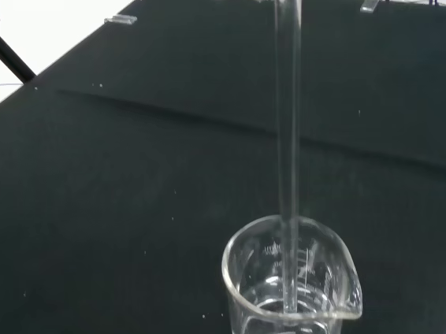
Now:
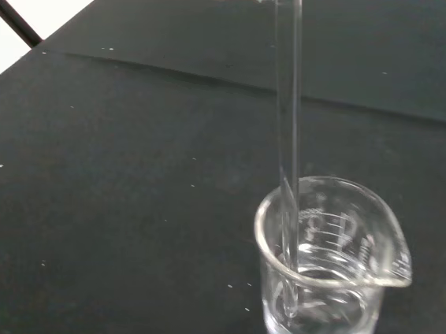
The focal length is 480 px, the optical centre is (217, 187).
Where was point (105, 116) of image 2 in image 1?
[92, 151]
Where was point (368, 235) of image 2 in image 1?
[329, 269]
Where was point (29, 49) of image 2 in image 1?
[21, 84]
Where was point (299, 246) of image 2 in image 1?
[267, 279]
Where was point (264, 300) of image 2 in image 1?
[232, 331]
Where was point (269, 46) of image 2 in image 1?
[250, 85]
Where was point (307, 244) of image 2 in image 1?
[275, 277]
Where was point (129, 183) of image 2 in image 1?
[112, 216]
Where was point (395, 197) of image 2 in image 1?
[364, 231]
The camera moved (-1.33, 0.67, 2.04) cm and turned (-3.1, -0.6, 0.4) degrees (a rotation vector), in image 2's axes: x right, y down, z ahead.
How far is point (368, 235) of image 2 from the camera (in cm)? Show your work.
Same point in image 1: (329, 269)
Lens distortion: small
With the camera's turn undone = (329, 269) rotated by (3.1, 0.6, -0.4) degrees = (334, 242)
Disparity in x = 334 - 368 = -34 px
Pixels from centre = 334 - 217 = 117 px
Depth = (focal length * move right - pixels from centre * move ahead) / disparity = (480 * (-1.33) - 117 * 2.04) / (-34) = (-638.4 - 238.68) / (-34) = -877.08 / (-34) = 25.8 cm
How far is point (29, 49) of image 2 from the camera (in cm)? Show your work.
Same point in image 1: (21, 84)
Lens distortion: small
With the camera's turn undone = (21, 84) rotated by (3.1, 0.6, -0.4) degrees = (24, 58)
Disparity in y = 58 - 49 = 9 px, too small to triangulate
Depth: about 57.5 cm
